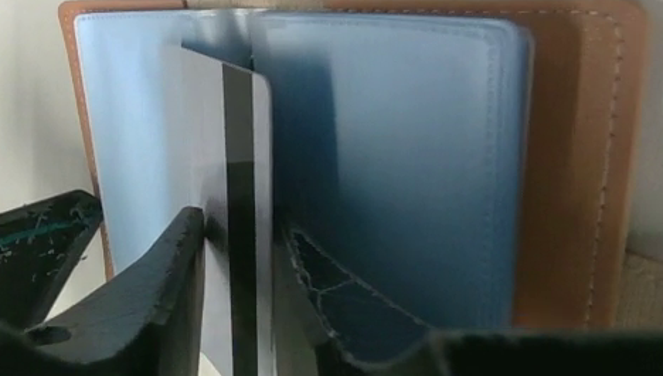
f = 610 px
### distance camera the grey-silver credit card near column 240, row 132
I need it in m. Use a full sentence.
The distance between the lens and the grey-silver credit card near column 240, row 132 is 0.123 metres.

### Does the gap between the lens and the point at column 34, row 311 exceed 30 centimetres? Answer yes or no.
no

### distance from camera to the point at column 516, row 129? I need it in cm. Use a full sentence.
The distance from the camera to the point at column 516, row 129 is 10.2 centimetres.

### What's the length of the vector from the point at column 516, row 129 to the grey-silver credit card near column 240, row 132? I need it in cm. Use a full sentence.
distance from the point at column 516, row 129 to the grey-silver credit card near column 240, row 132 is roughly 5.2 centimetres

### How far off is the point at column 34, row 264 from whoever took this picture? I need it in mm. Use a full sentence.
Seen from the camera, the point at column 34, row 264 lies at a depth of 182 millimetres.

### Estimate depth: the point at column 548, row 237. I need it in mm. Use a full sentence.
Along the camera's viewing axis, the point at column 548, row 237 is 111 millimetres out.

